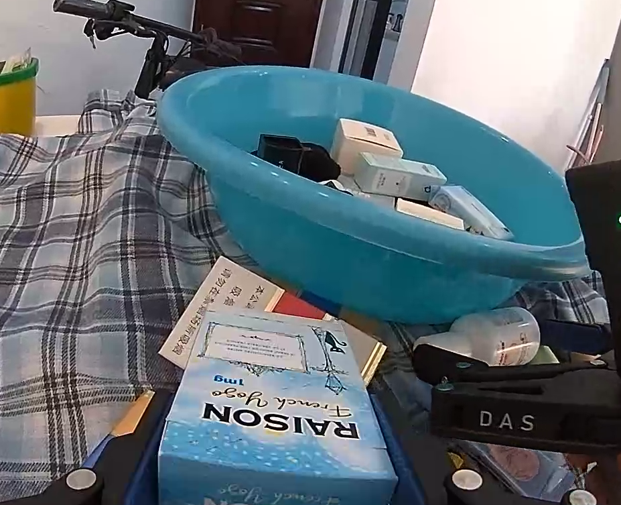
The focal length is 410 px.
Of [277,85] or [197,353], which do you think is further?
[277,85]

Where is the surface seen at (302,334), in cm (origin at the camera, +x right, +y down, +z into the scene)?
(-0.3, 2.9, 14.4)

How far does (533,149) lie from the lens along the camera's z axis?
1697 mm

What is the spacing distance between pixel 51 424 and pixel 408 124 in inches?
16.44

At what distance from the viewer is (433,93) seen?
153.6 cm

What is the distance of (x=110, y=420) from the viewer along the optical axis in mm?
148

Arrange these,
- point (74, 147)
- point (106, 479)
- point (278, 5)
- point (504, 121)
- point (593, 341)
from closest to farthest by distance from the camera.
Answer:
point (106, 479) → point (593, 341) → point (74, 147) → point (504, 121) → point (278, 5)

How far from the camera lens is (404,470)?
8.0cm

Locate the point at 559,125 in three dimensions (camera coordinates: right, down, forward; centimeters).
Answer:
(117.5, -62.0, 162.4)

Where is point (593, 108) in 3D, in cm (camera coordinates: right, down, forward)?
(134.3, -70.5, 152.8)

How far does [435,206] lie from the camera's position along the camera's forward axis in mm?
355

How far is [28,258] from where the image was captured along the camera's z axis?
22.9 centimetres

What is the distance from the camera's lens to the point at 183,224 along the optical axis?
0.300m

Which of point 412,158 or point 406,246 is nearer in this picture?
point 406,246

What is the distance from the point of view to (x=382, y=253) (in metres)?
0.194

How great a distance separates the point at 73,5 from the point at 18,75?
0.995ft

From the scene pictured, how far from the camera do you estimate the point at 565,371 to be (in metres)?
0.136

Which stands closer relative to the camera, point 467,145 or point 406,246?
point 406,246

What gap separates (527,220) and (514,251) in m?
0.201

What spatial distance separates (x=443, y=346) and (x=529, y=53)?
5.694 feet

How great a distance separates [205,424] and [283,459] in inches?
0.80

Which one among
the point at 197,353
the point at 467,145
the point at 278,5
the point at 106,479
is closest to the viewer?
the point at 106,479

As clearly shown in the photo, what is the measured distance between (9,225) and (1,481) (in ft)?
0.708
